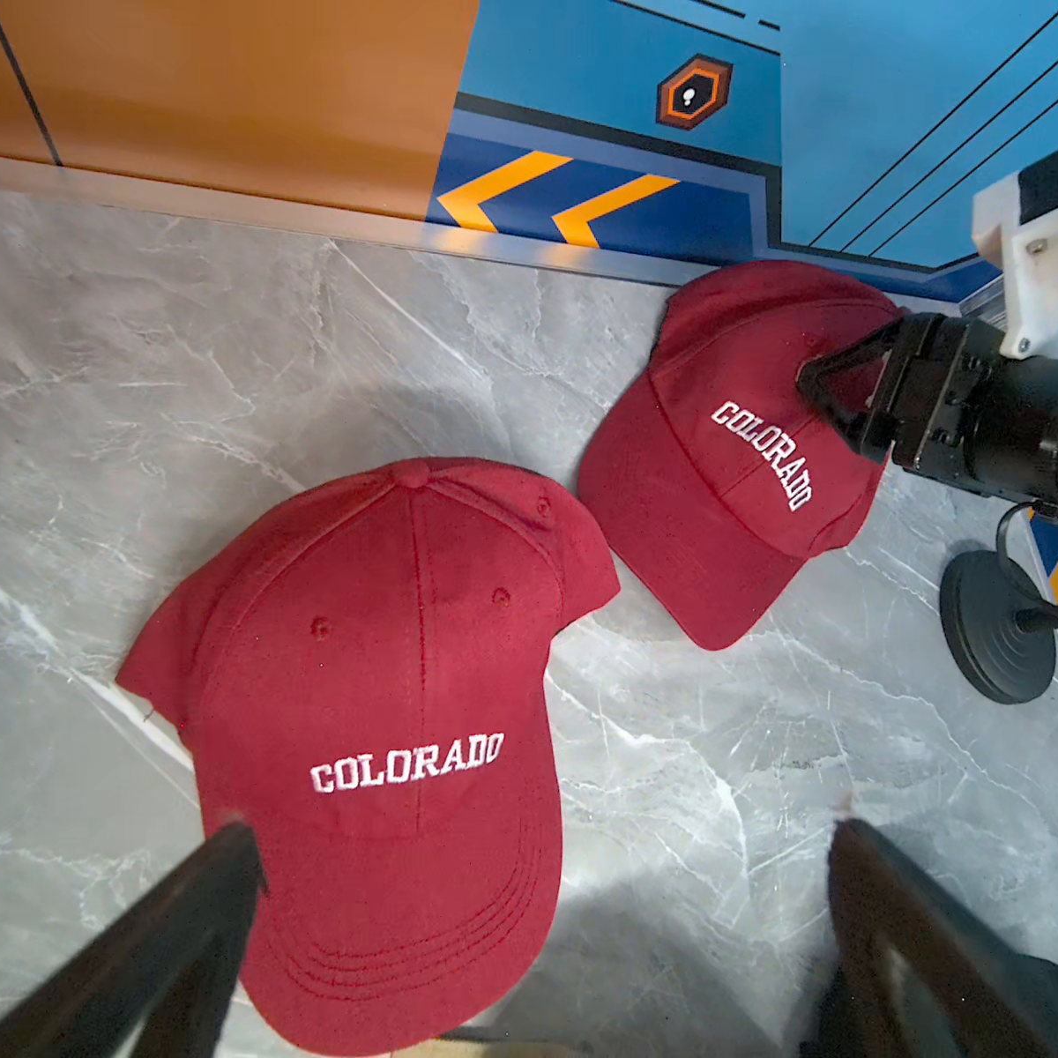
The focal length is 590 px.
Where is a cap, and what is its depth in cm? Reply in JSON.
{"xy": [340, 663], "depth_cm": 21.5}
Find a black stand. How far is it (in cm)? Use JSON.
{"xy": [999, 629], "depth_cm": 46.1}
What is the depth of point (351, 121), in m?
0.330
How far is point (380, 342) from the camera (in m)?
0.352
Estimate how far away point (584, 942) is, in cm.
30.7
